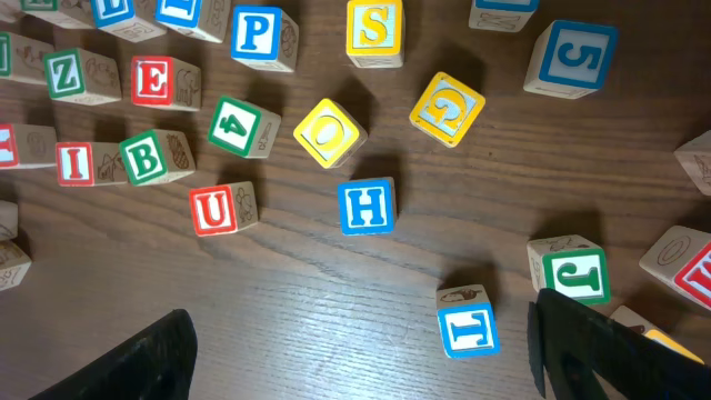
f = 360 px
Prompt: How far are the point at (452, 30) and the point at (62, 235) from each other? (in meters)
Response: 0.332 m.

Prompt: How far are the point at (539, 261) and the point at (332, 217) from each other? (in meters)
Response: 0.126 m.

Prompt: How far are the point at (133, 23) and the point at (259, 267) from each other? (in meters)
Response: 0.180 m.

Prompt: For my depth test, please say which of the point at (259, 267) and the point at (452, 30) is the farther object.
Response: The point at (259, 267).

Prompt: Estimate how far from the lens the point at (243, 357) is. (in meters)
Response: 0.269 m.

